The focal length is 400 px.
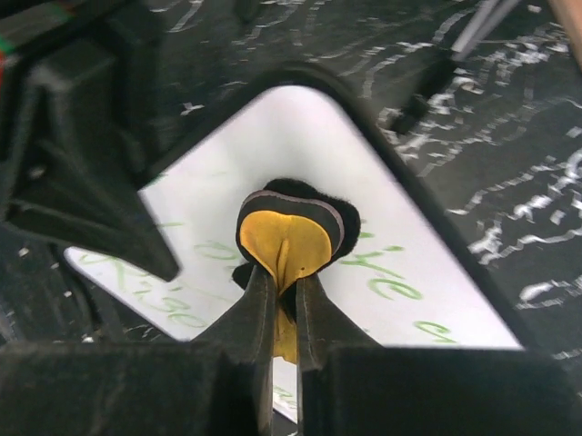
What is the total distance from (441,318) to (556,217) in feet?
0.738

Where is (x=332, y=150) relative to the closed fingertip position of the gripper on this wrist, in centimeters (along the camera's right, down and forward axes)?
(2.0, -4.0, -2.7)

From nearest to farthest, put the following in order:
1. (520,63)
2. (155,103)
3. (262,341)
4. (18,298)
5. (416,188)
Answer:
(262,341) < (416,188) < (155,103) < (520,63) < (18,298)

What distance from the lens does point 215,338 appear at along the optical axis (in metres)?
0.080

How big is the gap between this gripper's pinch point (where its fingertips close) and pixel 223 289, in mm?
62

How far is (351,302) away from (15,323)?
32.7cm

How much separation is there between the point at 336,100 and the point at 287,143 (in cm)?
2.2

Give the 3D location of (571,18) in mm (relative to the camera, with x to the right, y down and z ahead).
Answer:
(213, -151, 296)

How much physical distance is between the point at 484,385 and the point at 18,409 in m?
0.038

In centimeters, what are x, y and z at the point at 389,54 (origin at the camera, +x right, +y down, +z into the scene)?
(7.8, -13.0, 31.3)

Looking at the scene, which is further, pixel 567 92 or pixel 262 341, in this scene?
pixel 567 92

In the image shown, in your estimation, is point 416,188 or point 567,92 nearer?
point 416,188

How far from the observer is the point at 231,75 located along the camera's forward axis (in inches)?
12.57

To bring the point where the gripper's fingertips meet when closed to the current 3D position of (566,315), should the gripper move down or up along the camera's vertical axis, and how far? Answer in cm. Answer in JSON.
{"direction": "down", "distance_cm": 6.3}

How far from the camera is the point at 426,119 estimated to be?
31.7 centimetres

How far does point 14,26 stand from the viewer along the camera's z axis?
0.102 m

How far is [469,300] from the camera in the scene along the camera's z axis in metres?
0.151

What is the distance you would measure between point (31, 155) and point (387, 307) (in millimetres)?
148

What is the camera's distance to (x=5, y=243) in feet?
1.121

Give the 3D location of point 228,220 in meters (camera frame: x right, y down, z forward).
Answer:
(-0.025, 0.001, 0.162)

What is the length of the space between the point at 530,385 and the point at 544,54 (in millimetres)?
360

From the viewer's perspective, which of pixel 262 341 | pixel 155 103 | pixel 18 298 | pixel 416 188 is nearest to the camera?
pixel 262 341

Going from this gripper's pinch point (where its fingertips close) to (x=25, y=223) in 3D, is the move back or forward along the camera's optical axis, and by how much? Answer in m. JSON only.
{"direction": "forward", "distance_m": 0.020}

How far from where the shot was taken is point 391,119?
0.318 meters

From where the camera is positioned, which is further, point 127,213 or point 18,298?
point 18,298

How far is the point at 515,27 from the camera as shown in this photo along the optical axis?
0.307m

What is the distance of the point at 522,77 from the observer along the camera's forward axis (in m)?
0.311
